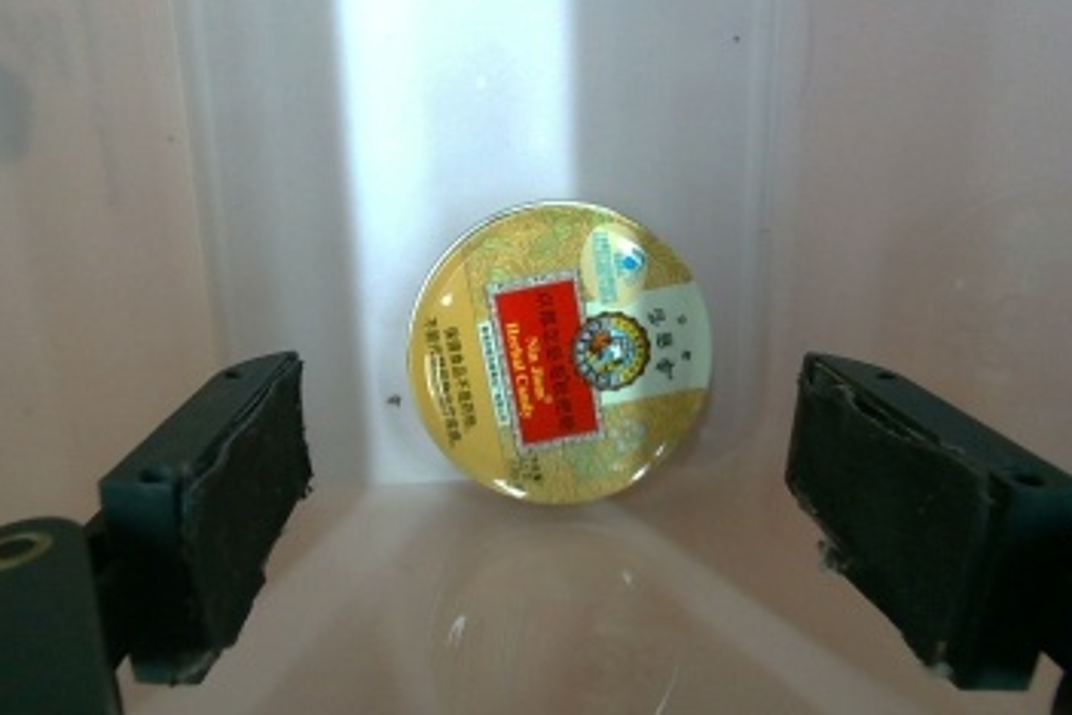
> Looking at the round gold candy tin near (557,337), how wide is it? Round it.
0.07 metres
